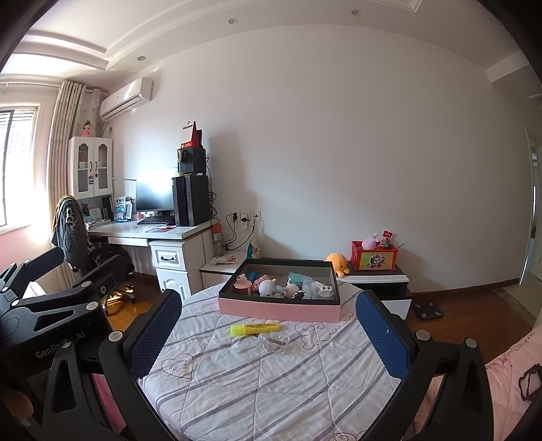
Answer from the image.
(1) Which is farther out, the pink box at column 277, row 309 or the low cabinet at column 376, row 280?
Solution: the low cabinet
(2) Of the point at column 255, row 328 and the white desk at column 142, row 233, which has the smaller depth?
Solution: the point at column 255, row 328
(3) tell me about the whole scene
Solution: it's a bright room with a tall, plain pale wall and a bed with a light striped cover in the middle. a pink open box full of small items sits at the far end of the bed, with a yellow object lying in front of it. on the left there's a white desk with a monitor and black speakers, and black gripper parts show at the edges of the view.
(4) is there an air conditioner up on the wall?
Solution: yes, there's a white one mounted high on the left side.
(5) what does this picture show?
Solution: a robot gripper's view of a bedroom, looking over a bed with an open box of small items on it and a desk off to the left.
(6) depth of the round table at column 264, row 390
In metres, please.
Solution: 0.25 metres
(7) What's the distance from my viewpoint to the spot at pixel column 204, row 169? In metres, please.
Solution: 1.56 metres
